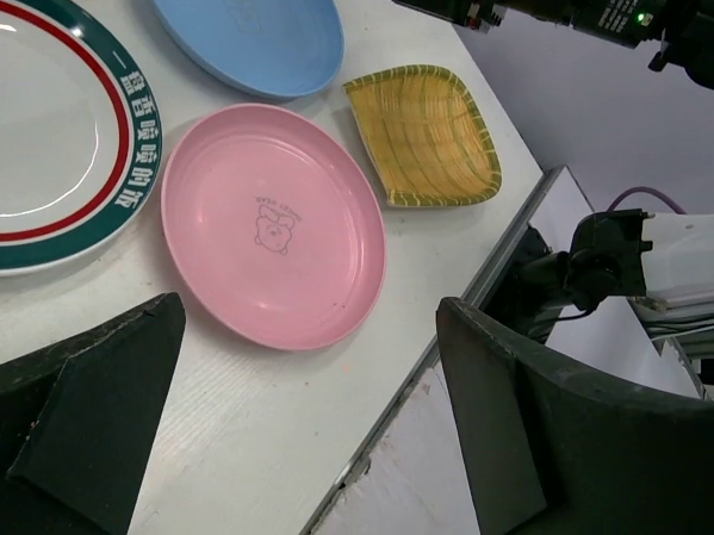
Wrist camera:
**The blue plate near [256, 23] within 80 cm of the fingers' ends? Reply YES or NO.**
YES

**Could you work out how far sideways the hand needs to shift to line up with the yellow woven plate near [423, 132] in cm? Leave out the unit. Count right as positive.**
11.7

**Tell me the sideways distance I'd have to cover to line up with the pink plate near [273, 222]. Use cm. Leave out the unit. Use signs: + is right.**
-3.7

**How far ahead of the fingertips is the pink plate near [273, 222], measured along the gripper's pointing direction in cm? Leave out the unit.**
18.0

**Is the cream plate near [55, 123] rightward of where the gripper currently is? Reply YES or NO.**
NO

